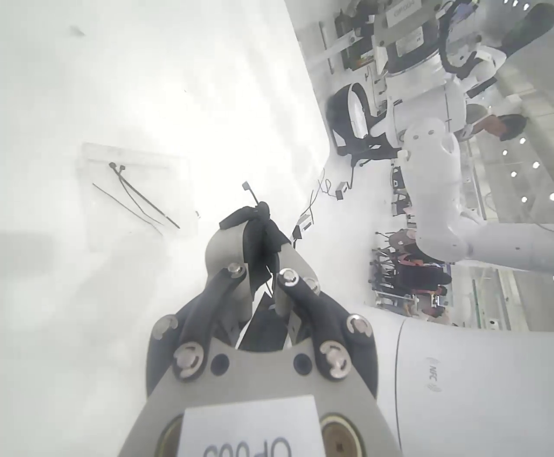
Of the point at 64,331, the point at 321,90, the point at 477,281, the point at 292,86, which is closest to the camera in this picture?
the point at 64,331

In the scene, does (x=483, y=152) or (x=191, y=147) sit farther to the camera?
(x=483, y=152)

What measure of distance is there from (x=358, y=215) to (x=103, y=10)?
3155mm

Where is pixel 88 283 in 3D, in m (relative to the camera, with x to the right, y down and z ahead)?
(-0.173, 0.055, 0.188)

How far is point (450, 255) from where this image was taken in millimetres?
414

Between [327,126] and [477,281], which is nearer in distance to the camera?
[327,126]

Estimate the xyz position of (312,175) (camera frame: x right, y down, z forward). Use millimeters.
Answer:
(128, -143, 539)

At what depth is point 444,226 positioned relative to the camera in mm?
390

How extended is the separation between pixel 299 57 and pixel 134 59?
0.432 meters

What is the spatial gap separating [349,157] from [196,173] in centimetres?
285.5

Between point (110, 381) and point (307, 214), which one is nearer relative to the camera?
point (110, 381)

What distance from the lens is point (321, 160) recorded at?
0.586m

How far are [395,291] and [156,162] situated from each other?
4.125 metres

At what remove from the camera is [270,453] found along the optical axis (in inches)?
1.67

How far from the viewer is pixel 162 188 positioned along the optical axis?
0.792ft

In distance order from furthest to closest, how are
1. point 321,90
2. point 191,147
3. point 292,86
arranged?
point 321,90 > point 292,86 > point 191,147

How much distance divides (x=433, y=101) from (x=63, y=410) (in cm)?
57.5

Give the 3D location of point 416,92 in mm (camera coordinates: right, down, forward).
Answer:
(226, -202, 291)

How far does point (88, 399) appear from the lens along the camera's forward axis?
0.187 meters

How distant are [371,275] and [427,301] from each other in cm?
88.8

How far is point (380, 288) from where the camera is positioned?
3496mm

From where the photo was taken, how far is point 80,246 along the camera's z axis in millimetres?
184

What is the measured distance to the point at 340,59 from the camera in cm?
246.2
